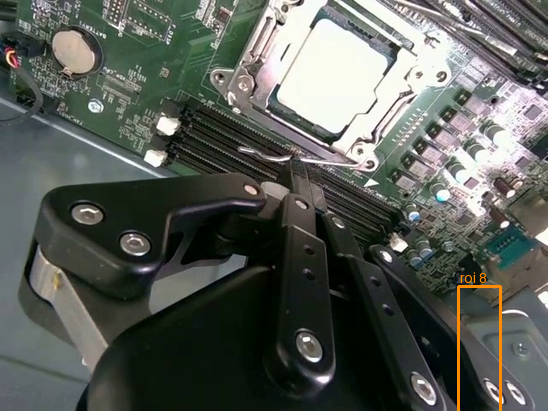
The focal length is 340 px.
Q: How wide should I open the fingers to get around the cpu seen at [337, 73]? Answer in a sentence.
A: The estimated width of the cpu seen at [337, 73] is 4.4cm.
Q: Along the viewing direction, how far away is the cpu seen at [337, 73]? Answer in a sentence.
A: Measured from the camera, the cpu seen at [337, 73] is 15.9cm away.
